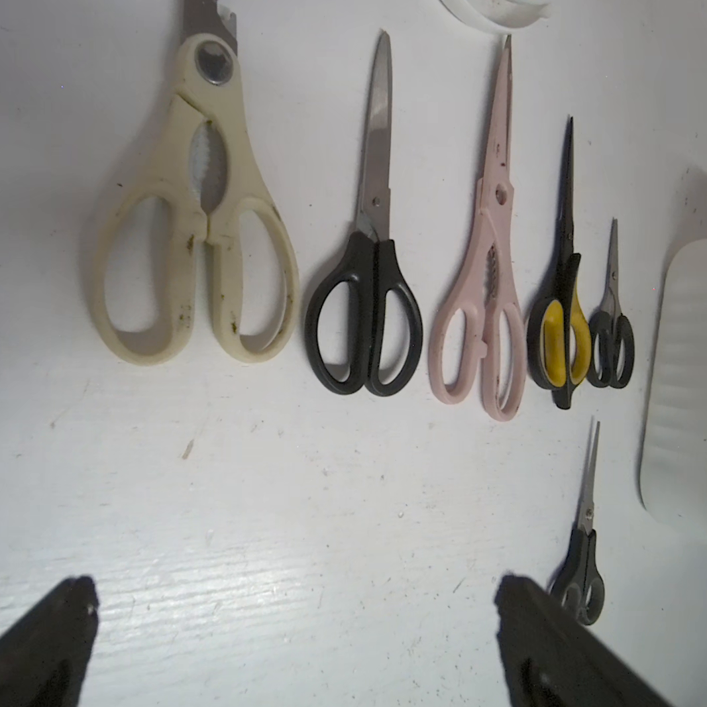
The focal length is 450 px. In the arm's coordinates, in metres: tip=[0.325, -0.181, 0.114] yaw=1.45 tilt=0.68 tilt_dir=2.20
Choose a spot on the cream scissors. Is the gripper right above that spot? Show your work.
Cream scissors: at (203, 216)
Spot straight below the gripper: (174, 469)
Error right in the picture: about 0.009 m
Error up in the picture: about 0.094 m
Picture right, in the arm's axes = (cos(yaw), sin(yaw)) = (cos(1.45), sin(1.45)) = (0.121, 0.993)
Picture up, in the arm's axes = (-sin(yaw), cos(yaw)) = (-0.993, 0.121)
Move = error right * picture right + error up * picture up = 0.009 * (0.121, 0.993) + 0.094 * (-0.993, 0.121) = (-0.092, 0.020) m
Goal = tip + move = (0.325, -0.181) + (-0.092, 0.020) = (0.233, -0.161) m
Distance to move = sqrt((-0.092)^2 + 0.020^2) = 0.094 m
Lined up (within 0.02 m)? 0.094 >= 0.02, so no
